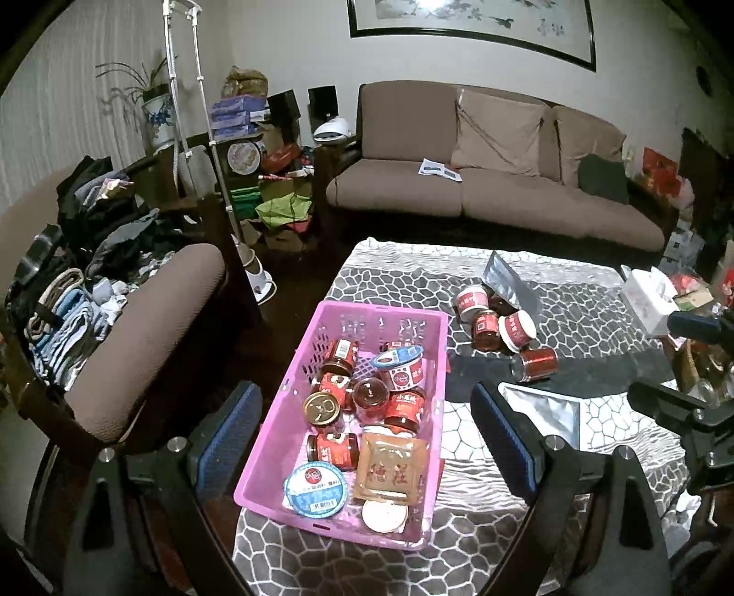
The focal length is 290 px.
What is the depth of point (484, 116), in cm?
121.3
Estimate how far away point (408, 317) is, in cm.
43.5
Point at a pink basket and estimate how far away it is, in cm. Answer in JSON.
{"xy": [279, 449], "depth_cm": 31.1}
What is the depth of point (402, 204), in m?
1.17
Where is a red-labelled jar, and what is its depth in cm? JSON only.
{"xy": [370, 394], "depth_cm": 36.8}
